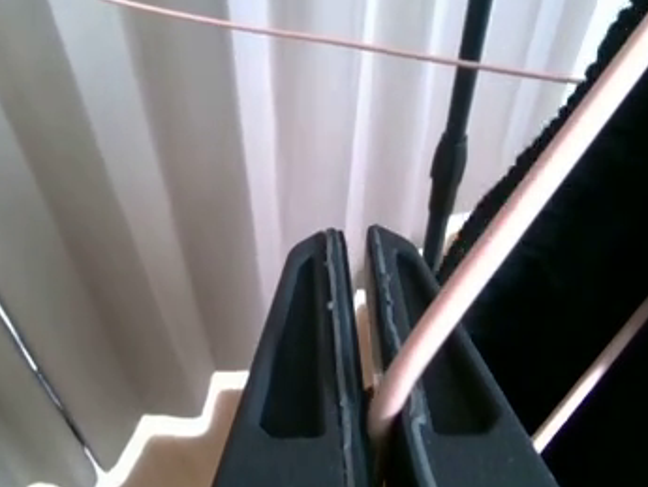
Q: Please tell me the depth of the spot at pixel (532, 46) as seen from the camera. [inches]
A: Estimated at 43.8in.
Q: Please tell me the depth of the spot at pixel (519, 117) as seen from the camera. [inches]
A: Estimated at 48.2in.
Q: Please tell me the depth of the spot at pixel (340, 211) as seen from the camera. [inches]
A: Estimated at 44.3in.
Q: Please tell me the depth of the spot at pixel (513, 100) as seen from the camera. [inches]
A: Estimated at 46.4in.
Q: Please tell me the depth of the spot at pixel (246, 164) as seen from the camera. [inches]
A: Estimated at 36.8in.
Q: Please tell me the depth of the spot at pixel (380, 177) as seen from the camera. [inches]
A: Estimated at 44.5in.
